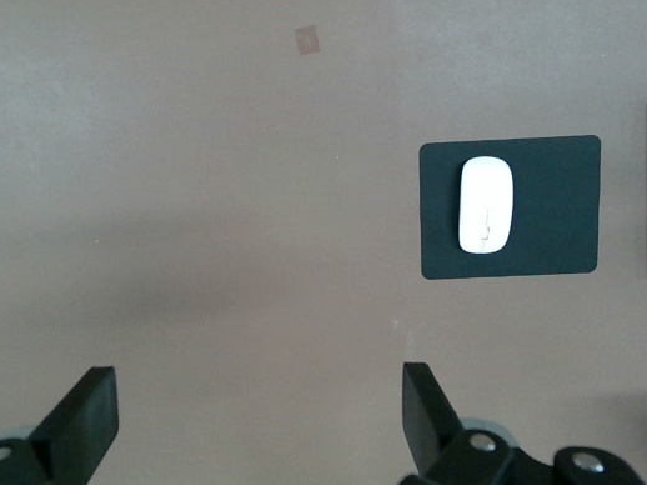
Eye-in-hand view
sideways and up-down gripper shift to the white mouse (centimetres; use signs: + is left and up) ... (-22.8, 4.3)
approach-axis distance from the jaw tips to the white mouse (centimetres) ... 38.5
